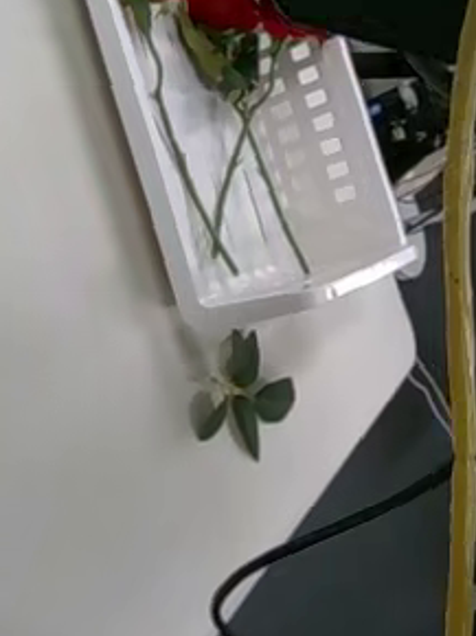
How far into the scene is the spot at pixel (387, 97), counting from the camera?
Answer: Approx. 121.3 cm
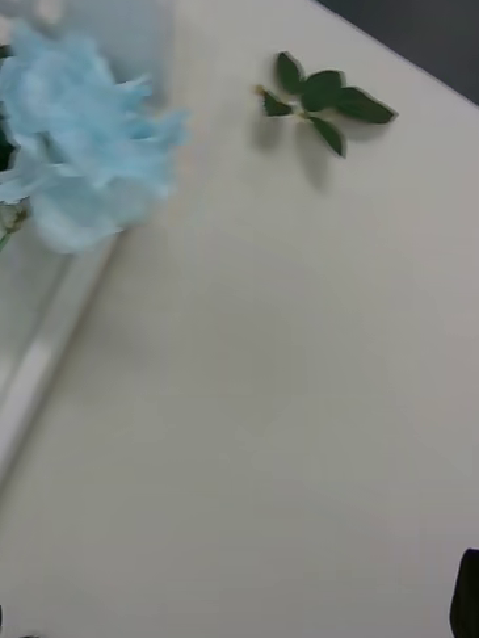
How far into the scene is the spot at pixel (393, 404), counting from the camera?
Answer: Approx. 41.4 cm
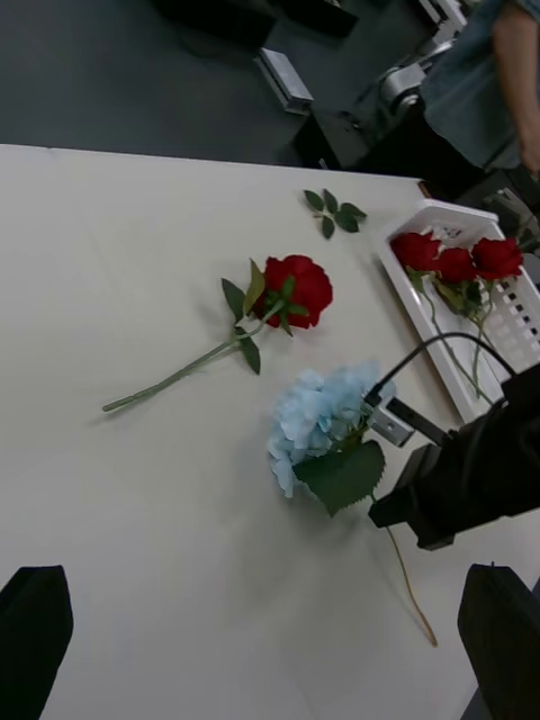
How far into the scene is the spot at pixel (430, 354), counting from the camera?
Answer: Approx. 67.2 cm
